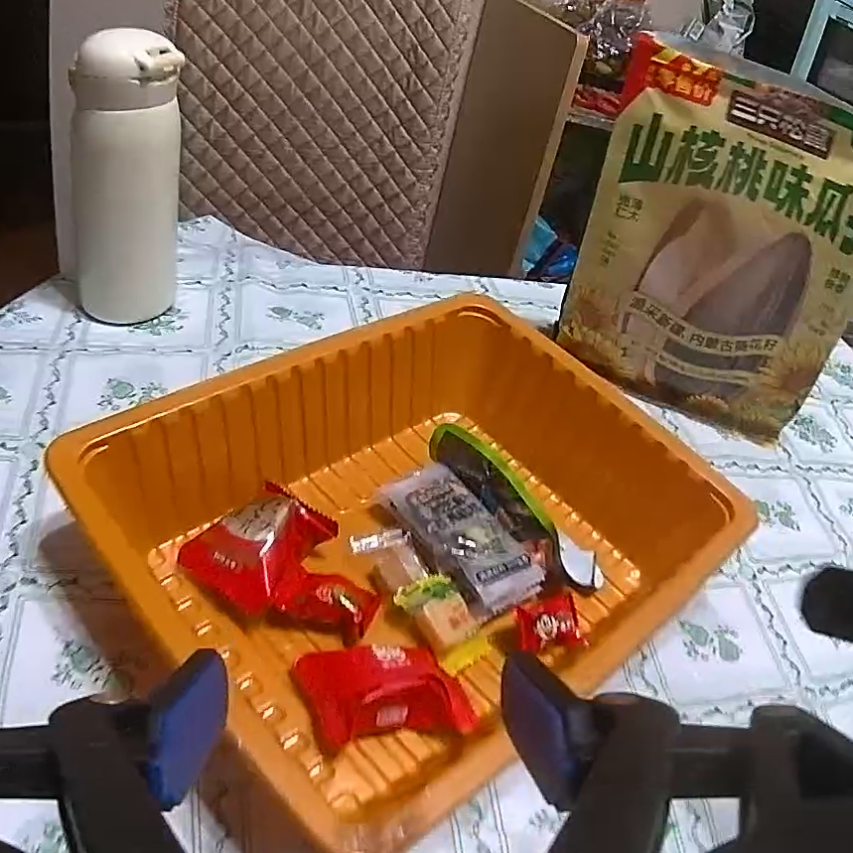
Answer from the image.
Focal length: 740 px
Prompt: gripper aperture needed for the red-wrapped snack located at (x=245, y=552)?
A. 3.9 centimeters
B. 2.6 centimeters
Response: A

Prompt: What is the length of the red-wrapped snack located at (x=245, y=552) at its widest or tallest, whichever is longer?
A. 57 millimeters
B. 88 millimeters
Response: A

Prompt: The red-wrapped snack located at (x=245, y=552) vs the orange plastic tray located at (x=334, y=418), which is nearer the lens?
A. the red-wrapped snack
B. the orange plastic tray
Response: A

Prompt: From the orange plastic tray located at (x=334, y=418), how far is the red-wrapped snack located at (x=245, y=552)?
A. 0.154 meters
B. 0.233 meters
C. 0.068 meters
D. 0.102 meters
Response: D

